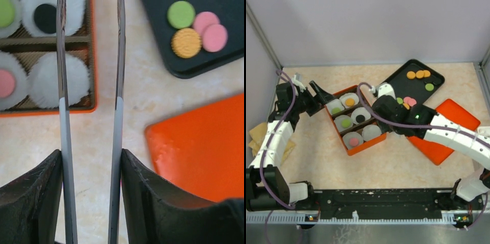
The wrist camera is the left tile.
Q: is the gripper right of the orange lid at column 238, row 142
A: No
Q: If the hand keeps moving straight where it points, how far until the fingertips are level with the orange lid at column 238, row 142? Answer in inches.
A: 5.8 inches
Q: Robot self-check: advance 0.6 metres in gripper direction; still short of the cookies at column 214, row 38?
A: No
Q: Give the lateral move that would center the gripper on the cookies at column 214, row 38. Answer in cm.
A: 20.1 centimetres right
